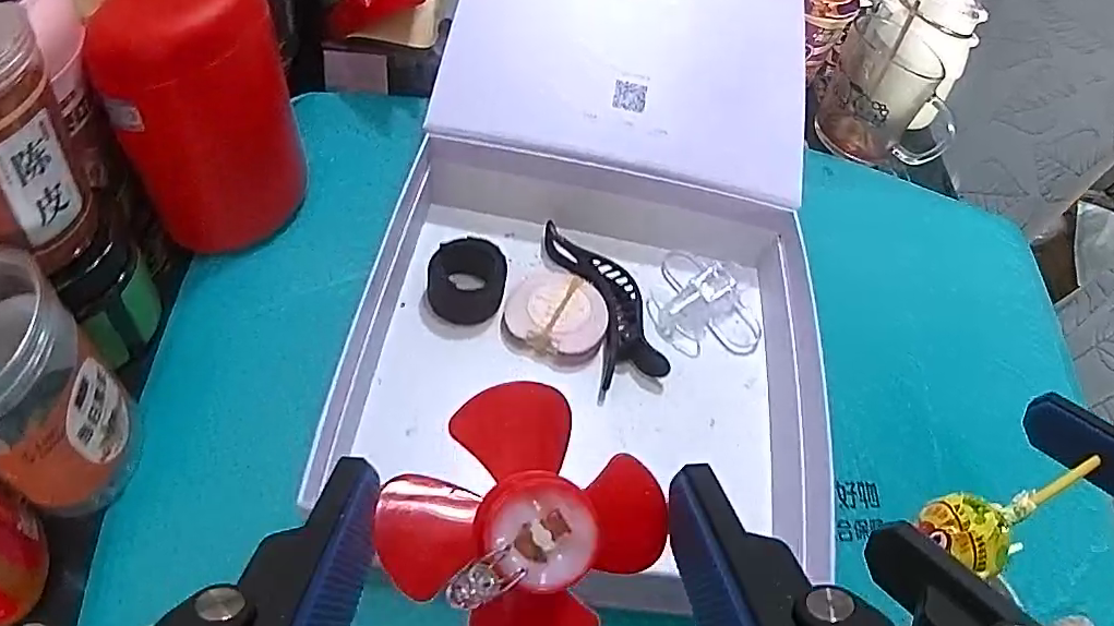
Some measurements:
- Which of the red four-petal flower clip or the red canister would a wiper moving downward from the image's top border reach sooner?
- The red canister.
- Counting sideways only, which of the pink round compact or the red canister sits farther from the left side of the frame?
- The pink round compact.
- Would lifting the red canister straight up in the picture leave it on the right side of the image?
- No.
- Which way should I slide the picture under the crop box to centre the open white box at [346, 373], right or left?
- Right.
